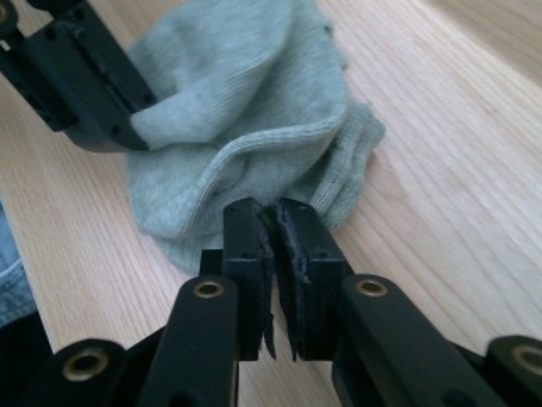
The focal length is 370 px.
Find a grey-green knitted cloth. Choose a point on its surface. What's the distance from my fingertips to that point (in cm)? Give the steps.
Where the fingertips would meet: pixel (263, 224), depth: about 11.2 cm
Grey-green knitted cloth: pixel (276, 92), depth: about 11.0 cm
Forward = object depth - fingertip depth = 11.0 - 11.2 = -0.2 cm
Right of the fingertips: about 0.4 cm
Down from the fingertips: about -4.0 cm
Total distance = sqrt(forward^2 + right^2 + down^2) = sqrt((-0.2)^2 + 0.4^2 + (-4.0)^2) = 4.0 cm
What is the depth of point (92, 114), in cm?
9.6
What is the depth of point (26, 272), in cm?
13.5
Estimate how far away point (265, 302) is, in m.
0.072
